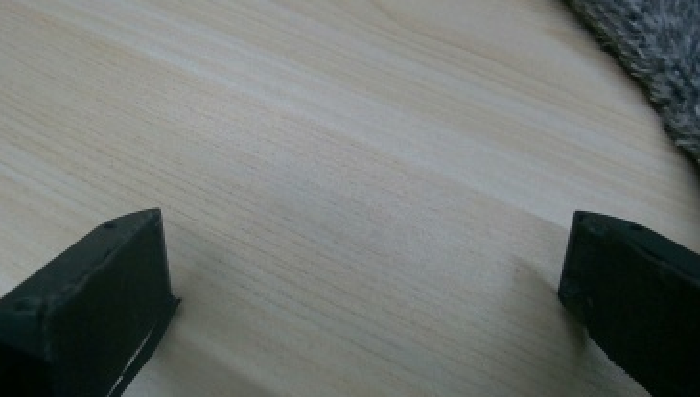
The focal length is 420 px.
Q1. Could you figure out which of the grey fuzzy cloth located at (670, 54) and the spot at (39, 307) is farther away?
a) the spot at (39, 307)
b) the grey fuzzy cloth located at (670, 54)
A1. b

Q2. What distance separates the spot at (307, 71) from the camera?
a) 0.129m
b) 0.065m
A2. a

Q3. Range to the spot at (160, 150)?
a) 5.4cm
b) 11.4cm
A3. b

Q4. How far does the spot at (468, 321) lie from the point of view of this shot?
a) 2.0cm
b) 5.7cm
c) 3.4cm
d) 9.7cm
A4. d

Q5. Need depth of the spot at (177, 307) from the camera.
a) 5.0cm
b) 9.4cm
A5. b

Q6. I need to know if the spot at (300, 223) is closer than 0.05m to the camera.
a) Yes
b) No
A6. b

